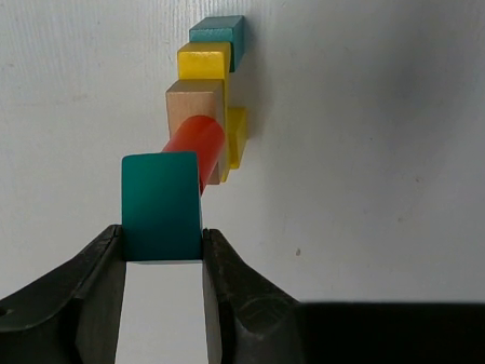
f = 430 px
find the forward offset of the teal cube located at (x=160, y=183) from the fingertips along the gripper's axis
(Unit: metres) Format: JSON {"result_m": 0.01}
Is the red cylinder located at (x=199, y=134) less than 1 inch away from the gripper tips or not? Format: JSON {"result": false}
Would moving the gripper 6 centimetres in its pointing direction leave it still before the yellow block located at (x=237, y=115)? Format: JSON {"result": true}
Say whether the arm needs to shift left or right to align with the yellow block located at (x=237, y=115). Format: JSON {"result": "right"}
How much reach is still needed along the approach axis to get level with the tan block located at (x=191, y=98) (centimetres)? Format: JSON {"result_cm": 8}
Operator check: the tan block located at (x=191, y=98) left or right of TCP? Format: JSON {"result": "right"}
